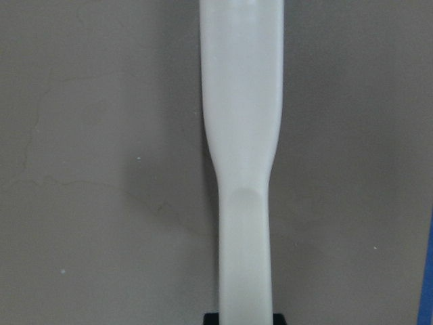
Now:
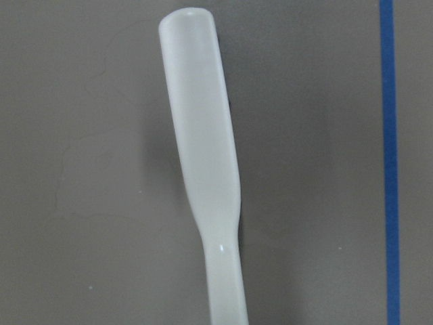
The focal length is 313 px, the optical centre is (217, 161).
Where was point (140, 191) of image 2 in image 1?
[139, 157]
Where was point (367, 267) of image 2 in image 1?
[403, 273]
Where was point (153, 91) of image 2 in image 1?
[169, 29]
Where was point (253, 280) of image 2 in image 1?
hidden
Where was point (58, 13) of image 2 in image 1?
out of view
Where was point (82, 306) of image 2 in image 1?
[50, 293]
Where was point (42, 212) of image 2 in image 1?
[5, 171]
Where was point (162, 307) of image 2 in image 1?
[153, 301]
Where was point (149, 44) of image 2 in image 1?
out of view
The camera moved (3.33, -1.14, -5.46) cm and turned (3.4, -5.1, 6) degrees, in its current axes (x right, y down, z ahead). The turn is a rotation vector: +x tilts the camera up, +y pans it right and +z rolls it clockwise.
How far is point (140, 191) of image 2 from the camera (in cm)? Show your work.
In image 1: (139, 157)
Lens distortion: small
With the camera's turn undone = (139, 157) rotated by (-3.4, 5.1, -6) degrees = (169, 182)
Parallax in x = 169 - 140 = 29 px
Pixels from centre = 169 - 217 = -48 px
Depth = (focal length * move right - pixels from centre * move ahead) / parallax = (313 * 3.33 - (-48) * (-5.46)) / 29 = (1042.29 - 262.08) / 29 = 780.21 / 29 = 26.9 cm
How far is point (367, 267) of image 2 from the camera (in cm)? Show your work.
In image 1: (403, 273)
Lens distortion: small
With the camera's turn undone = (403, 273) rotated by (-3.4, 5.1, -6) degrees = (461, 279)
Parallax in x = 461 - 367 = 94 px
Pixels from centre = 461 - 217 = 244 px
Depth = (focal length * move right - pixels from centre * move ahead) / parallax = (313 * 3.33 - 244 * (-5.46)) / 94 = (1042.29 - (-1332.24)) / 94 = 2374.53 / 94 = 25.3 cm
